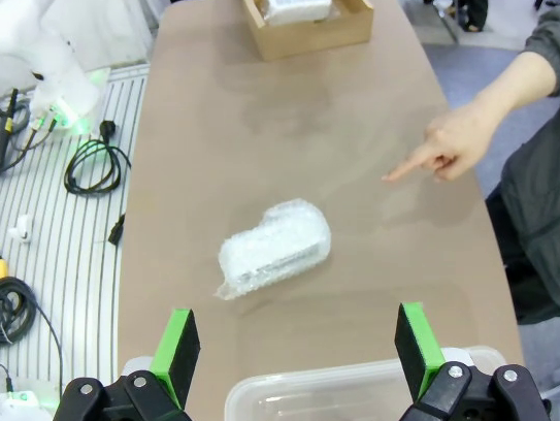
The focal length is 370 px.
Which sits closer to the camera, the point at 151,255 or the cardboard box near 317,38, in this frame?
the point at 151,255
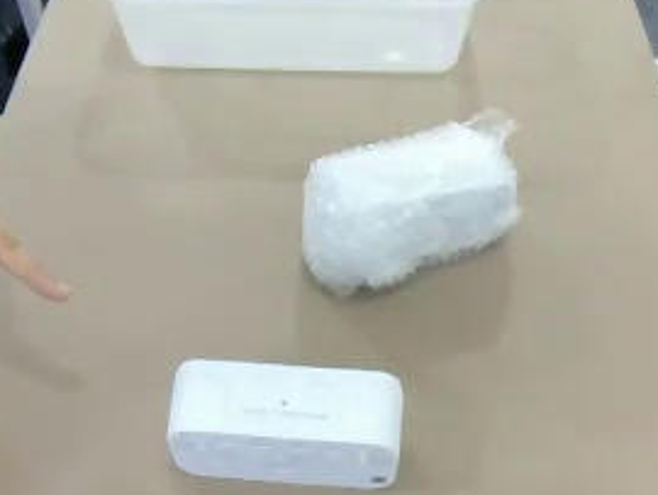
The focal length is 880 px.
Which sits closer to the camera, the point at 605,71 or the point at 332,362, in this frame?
the point at 332,362
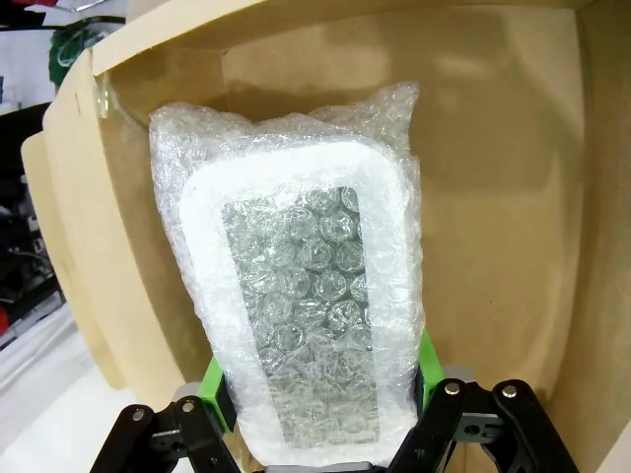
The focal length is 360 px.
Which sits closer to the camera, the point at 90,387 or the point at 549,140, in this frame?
the point at 549,140
